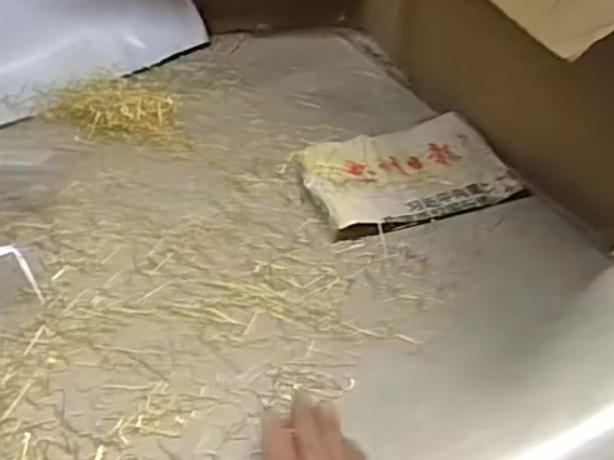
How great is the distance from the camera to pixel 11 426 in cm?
48.1

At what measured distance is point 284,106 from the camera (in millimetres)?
817

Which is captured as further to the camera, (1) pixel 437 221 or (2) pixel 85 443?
(1) pixel 437 221

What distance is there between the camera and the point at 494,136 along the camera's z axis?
754mm

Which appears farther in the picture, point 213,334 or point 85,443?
point 213,334

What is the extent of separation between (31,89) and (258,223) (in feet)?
1.108

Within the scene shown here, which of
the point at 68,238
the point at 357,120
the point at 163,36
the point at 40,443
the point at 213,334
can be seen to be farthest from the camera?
the point at 163,36

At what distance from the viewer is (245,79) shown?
86.2 cm

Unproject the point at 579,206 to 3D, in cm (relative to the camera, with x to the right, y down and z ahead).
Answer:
(25.1, -2.1, 65.3)

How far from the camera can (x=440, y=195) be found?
27.12 inches

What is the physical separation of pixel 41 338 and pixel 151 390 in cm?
9.9

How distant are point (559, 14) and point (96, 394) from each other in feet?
1.408

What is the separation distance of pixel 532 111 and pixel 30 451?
52.6 cm

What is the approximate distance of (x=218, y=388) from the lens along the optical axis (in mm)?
512

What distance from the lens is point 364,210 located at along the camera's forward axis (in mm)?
653

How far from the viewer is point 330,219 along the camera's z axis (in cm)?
64.4

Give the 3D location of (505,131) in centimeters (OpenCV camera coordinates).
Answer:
(20.6, -10.2, 73.5)

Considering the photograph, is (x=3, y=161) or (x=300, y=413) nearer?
(x=300, y=413)

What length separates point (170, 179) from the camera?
0.706 metres

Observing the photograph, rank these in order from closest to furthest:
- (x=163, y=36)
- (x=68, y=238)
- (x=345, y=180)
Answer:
(x=68, y=238), (x=345, y=180), (x=163, y=36)

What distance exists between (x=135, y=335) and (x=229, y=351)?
7.3cm

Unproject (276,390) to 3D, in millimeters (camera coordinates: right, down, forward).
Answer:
(-21, 114, 507)

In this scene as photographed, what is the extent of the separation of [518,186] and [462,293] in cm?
16.7
